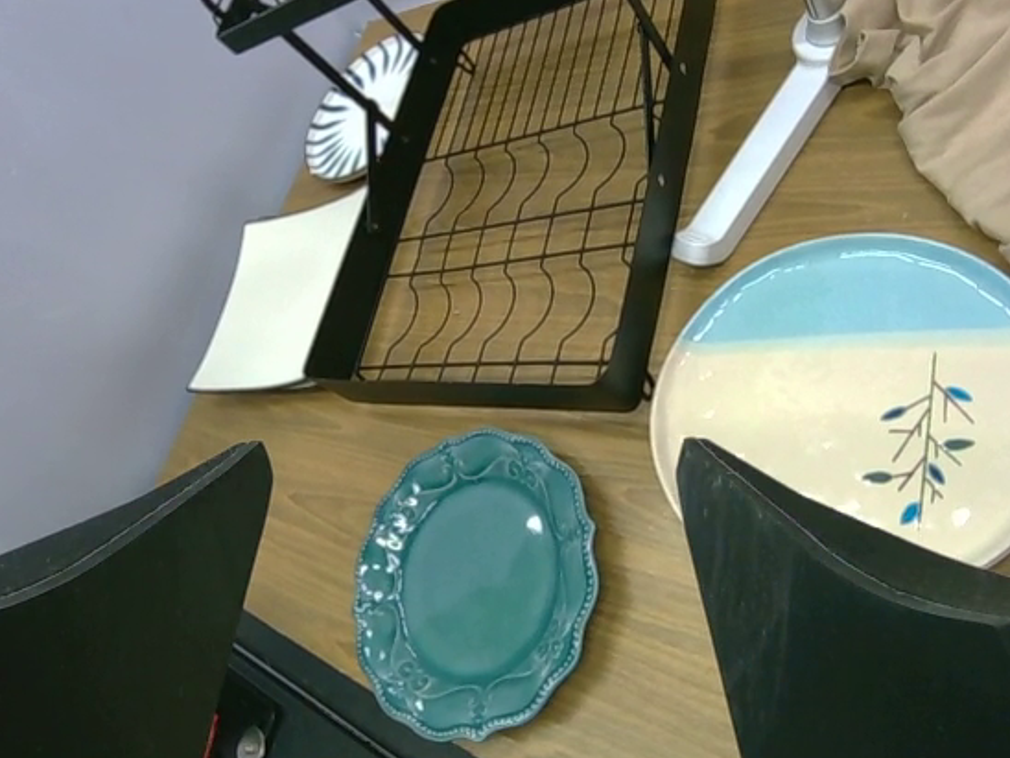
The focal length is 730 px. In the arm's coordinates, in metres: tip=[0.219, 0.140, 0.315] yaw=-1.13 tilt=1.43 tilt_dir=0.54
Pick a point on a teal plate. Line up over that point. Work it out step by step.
Teal plate: pixel (476, 583)
Spot straight below the gripper: (826, 644)
Gap right in the picture ≈ -0.218 m
Gap up in the picture ≈ 0.062 m
Picture right, in the arm's axes = (cos(yaw), sin(yaw)) = (cos(-1.13), sin(-1.13)) = (0.427, -0.904)
Picture up, in the arm's axes = (-sin(yaw), cos(yaw)) = (0.904, 0.427)
Move = gap right × picture right + gap up × picture up = -0.218 × (0.427, -0.904) + 0.062 × (0.904, 0.427) = (-0.037, 0.224) m
Goal = tip + move = (0.219, 0.140) + (-0.037, 0.224) = (0.182, 0.364) m
Distance to move = √((-0.037)² + 0.224²) = 0.227 m
Lined up before moving (within 0.02 m)? 0.227 ≥ 0.02, so no
